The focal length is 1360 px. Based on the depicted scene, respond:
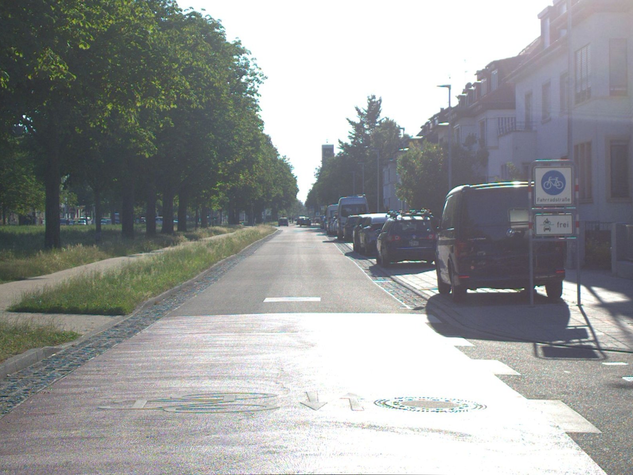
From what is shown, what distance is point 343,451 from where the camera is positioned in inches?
323

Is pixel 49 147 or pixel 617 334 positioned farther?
pixel 49 147

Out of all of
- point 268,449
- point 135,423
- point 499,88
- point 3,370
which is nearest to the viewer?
point 268,449

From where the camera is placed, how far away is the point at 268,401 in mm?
10162

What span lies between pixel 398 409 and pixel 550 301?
12530 mm

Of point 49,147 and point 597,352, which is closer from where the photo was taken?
point 597,352

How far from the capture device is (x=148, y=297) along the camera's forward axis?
23.0 meters

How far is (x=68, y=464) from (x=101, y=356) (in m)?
6.39

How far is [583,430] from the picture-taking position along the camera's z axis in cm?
911

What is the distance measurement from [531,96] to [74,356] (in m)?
47.8

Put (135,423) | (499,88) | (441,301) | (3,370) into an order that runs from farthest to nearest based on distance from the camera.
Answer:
(499,88) > (441,301) > (3,370) > (135,423)

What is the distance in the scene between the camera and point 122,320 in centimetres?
1966

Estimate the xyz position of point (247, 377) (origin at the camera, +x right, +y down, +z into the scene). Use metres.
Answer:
(-0.59, 1.20, 11.68)

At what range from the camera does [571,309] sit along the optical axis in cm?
2006

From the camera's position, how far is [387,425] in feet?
30.5

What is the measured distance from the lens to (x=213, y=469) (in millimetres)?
7690

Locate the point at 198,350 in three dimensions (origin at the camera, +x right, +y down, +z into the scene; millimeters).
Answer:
(-1268, 1196, 14492)

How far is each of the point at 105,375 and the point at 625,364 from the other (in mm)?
5154

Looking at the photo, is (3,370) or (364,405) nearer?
(364,405)

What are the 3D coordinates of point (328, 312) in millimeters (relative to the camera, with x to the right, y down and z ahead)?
(183, 1113, 20122)

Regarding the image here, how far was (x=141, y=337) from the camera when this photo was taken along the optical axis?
16726 mm

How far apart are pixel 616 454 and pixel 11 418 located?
418 cm

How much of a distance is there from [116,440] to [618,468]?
3.11m
